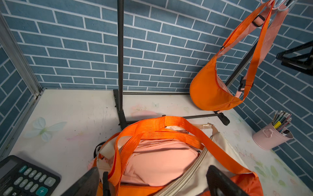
Operator: Find the gripper displacement, left-right and up-down in the camera view, that aligns it with the calculator located at column 26, row 178. Answer in a sentence.
Robot: 33.1cm left and 19.7cm down should do it.
Operator: Along the approach direction, how far must the gripper still advance to reach the calculator located at column 26, row 178? Tell me briefly.
Robot: About 11.1cm along the axis.
